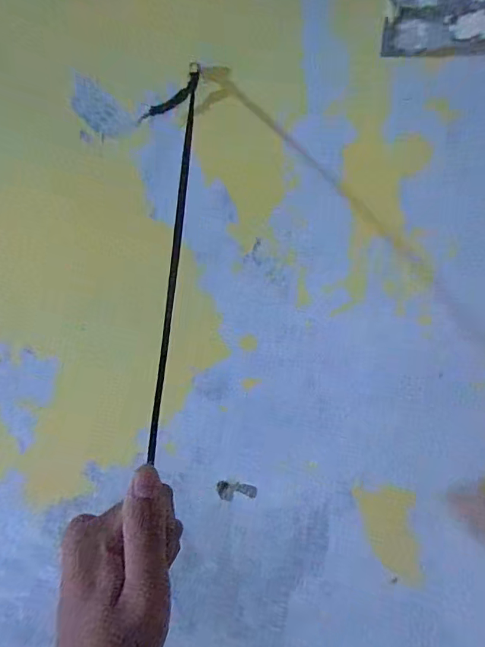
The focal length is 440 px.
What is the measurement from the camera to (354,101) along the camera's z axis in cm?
36.1

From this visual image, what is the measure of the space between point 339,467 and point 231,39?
1.316ft

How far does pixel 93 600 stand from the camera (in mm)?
227

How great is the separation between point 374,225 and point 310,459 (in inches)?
9.41

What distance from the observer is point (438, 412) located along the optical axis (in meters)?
0.432

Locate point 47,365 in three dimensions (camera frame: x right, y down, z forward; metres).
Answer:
(-0.209, 0.045, 0.470)

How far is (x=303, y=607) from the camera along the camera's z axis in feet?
1.687

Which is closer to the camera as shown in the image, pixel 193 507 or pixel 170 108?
pixel 170 108

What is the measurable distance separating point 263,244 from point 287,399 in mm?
154

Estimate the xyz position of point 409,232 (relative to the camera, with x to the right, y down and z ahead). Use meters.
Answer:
(0.148, -0.081, 0.392)

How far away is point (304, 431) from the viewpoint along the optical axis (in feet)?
1.470

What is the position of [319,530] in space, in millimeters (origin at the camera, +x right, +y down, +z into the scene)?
(82, 221, 480)

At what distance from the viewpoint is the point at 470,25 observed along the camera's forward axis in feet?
1.045

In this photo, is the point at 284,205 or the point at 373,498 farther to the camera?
the point at 373,498

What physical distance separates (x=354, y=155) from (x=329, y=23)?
102 mm

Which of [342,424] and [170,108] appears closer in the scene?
[170,108]

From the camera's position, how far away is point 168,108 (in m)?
0.344

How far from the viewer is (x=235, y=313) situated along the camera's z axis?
408 millimetres

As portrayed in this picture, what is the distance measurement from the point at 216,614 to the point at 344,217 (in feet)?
1.505

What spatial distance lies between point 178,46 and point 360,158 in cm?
17.2

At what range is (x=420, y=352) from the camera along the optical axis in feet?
1.377
